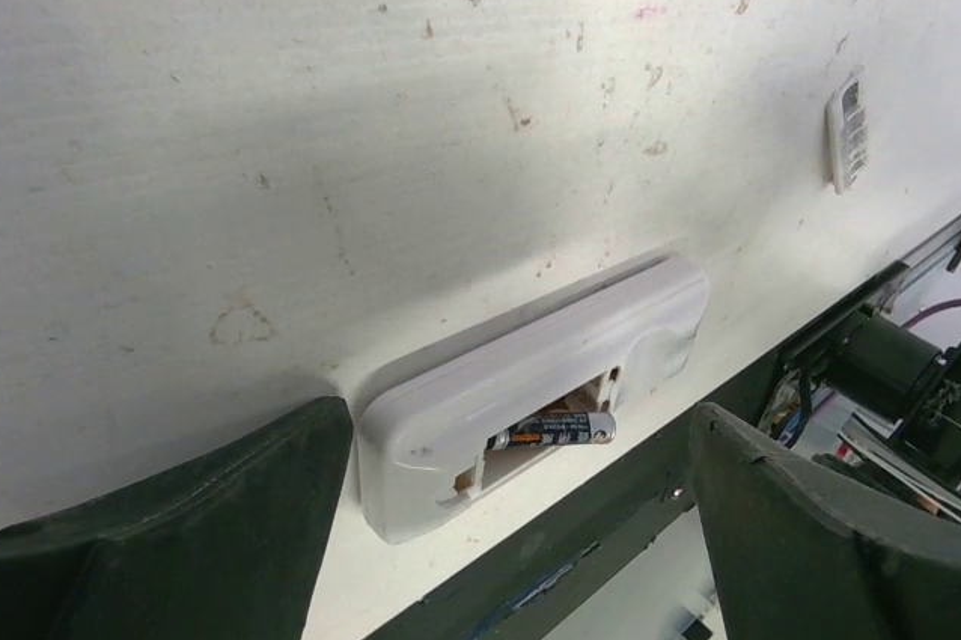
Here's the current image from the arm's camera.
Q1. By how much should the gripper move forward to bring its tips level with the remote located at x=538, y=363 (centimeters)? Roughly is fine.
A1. Around 2 centimeters.

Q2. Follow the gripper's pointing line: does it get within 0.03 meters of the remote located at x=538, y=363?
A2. Yes.

